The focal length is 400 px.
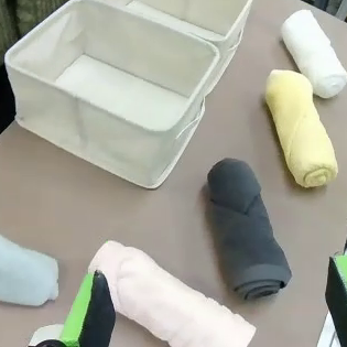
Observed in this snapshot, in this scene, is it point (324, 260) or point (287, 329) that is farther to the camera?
point (324, 260)

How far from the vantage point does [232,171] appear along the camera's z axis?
58.2cm

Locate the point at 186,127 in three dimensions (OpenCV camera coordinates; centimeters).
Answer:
(2.0, -7.0, 60.0)

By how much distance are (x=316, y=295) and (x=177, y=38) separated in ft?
1.545

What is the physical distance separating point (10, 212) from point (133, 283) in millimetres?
232

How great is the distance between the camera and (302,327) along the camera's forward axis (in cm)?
53.8

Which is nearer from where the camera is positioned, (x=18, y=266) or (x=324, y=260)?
(x=18, y=266)

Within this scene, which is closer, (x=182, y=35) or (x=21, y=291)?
(x=21, y=291)

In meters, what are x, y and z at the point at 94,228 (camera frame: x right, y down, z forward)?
(-0.115, 0.080, 0.571)

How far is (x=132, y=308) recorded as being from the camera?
45.7 centimetres

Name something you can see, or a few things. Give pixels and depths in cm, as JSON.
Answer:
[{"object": "pink towel", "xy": [173, 304], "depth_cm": 45.1}]

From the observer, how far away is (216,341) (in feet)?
1.439

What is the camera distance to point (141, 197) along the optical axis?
0.611 metres

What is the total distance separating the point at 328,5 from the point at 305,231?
238.4cm

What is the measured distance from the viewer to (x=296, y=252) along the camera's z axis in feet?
1.979

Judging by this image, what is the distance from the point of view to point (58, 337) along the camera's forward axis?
10.4 centimetres

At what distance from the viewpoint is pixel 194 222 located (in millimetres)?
604

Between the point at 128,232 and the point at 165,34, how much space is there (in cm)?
33.1
